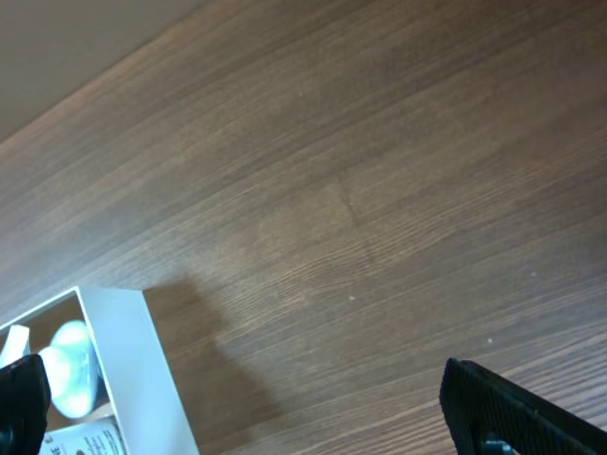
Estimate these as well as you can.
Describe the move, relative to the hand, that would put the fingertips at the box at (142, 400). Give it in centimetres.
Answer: 10.2 cm to the left, 22.1 cm down, 19.4 cm forward
